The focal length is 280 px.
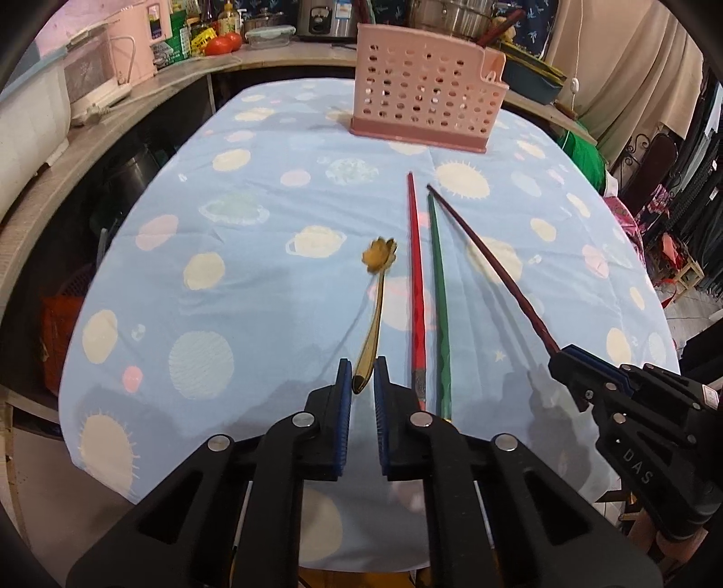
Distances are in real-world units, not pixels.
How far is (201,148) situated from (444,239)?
314 millimetres

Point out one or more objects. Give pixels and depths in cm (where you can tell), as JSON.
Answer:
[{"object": "red chopstick", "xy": [415, 272], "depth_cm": 19.8}, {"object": "gold flower-bowled spoon", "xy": [377, 256], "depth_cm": 20.1}, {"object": "pink perforated utensil holder", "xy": [424, 90], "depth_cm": 24.9}, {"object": "green chopstick", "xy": [438, 294], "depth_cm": 19.0}, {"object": "counter", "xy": [68, 149]}]

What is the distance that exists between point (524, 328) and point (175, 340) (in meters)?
0.249

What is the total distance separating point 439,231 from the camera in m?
0.225

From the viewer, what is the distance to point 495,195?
0.868 feet

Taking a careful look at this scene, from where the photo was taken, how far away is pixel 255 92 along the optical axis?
1.319ft

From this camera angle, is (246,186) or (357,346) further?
(246,186)

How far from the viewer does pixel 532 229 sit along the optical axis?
24.4 centimetres

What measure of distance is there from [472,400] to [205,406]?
161mm

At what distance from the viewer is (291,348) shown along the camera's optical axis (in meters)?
0.161

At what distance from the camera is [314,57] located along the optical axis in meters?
0.466

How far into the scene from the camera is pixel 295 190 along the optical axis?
0.237 m

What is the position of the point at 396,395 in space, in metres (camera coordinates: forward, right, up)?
(0.095, 0.013, -0.037)

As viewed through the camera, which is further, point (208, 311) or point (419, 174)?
point (419, 174)

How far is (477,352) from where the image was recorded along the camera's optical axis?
6.70 inches

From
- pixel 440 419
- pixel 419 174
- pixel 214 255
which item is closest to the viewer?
pixel 440 419

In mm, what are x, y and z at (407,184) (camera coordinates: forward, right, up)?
(256, 45, 107)

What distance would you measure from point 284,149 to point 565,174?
439mm
